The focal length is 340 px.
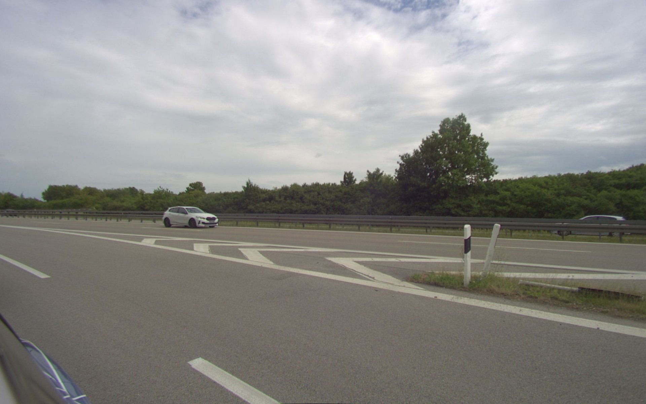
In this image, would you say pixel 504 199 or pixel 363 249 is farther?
pixel 504 199

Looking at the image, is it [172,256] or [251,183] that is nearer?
[172,256]

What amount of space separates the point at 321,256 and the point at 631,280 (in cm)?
667

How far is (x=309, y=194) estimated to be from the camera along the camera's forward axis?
46859 mm

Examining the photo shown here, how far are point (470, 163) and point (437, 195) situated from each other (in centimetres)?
501

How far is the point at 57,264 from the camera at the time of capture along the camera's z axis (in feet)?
28.3

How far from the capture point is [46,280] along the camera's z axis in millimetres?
6782

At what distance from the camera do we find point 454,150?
3793 cm

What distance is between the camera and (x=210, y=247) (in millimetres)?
11858

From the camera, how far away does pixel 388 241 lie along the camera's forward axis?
534 inches

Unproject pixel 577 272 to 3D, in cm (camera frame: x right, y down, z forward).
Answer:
(550, 148, 711)

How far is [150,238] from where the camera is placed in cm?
1516

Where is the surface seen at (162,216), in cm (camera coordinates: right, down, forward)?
(-1106, 106, 2380)

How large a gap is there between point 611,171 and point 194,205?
54.5 meters

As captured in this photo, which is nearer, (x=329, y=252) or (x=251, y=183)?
(x=329, y=252)

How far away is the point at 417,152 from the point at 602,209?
1753cm

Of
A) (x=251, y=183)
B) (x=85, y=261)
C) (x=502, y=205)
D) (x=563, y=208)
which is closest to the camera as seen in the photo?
(x=85, y=261)

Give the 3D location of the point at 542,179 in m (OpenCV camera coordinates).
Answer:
(23.41, -2.19, 35.04)

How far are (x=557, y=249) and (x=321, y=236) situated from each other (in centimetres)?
922

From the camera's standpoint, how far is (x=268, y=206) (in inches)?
1958

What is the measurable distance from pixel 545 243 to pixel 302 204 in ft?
116

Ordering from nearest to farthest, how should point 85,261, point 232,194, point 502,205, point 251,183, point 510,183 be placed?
1. point 85,261
2. point 502,205
3. point 510,183
4. point 251,183
5. point 232,194

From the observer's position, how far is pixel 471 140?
37170 millimetres
